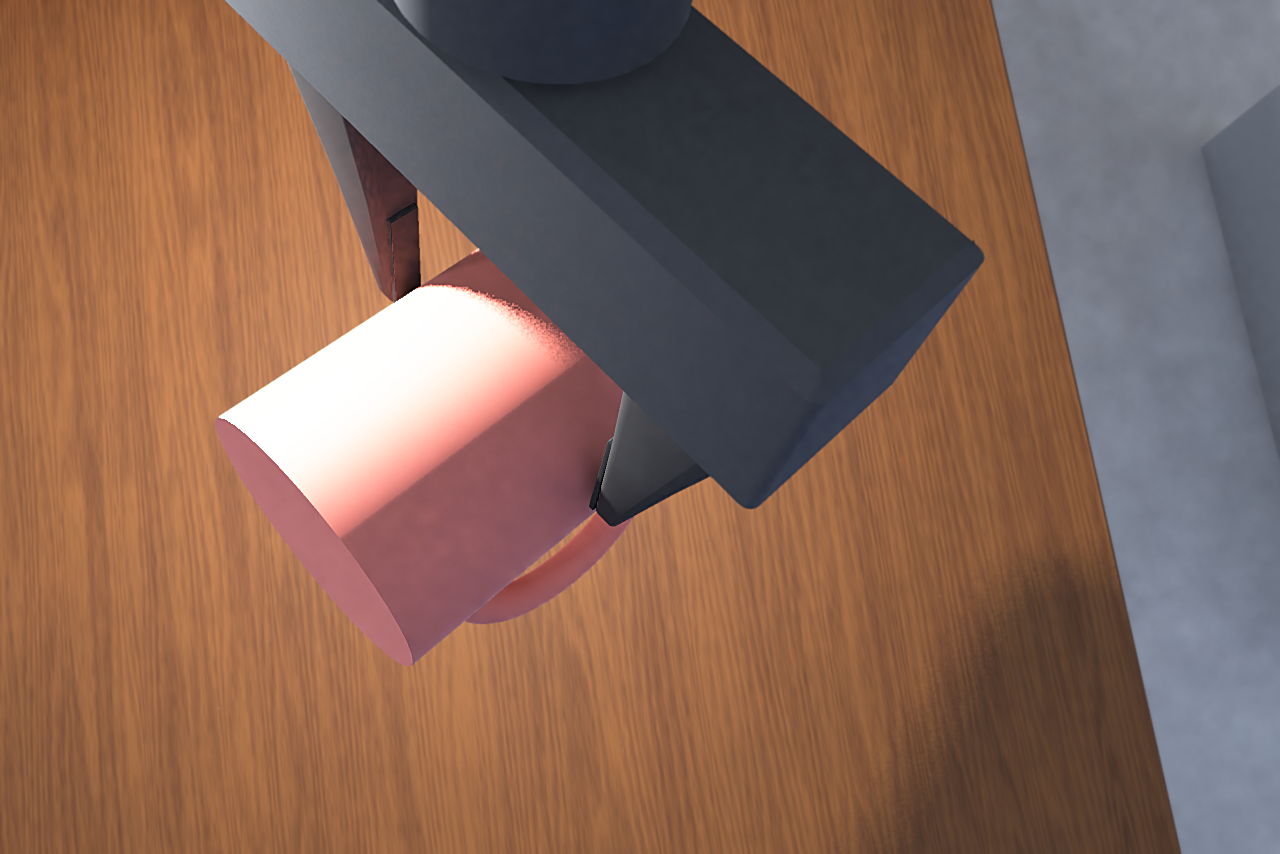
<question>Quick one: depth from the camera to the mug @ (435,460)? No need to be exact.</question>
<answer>roughly 22 centimetres</answer>
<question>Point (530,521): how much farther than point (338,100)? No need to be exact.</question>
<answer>roughly 6 centimetres</answer>
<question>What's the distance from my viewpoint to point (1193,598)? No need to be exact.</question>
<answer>roughly 121 centimetres</answer>
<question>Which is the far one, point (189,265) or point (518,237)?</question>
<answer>point (189,265)</answer>
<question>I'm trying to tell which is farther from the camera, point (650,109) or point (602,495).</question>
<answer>point (602,495)</answer>
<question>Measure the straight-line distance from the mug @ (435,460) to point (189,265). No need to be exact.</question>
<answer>roughly 39 centimetres</answer>
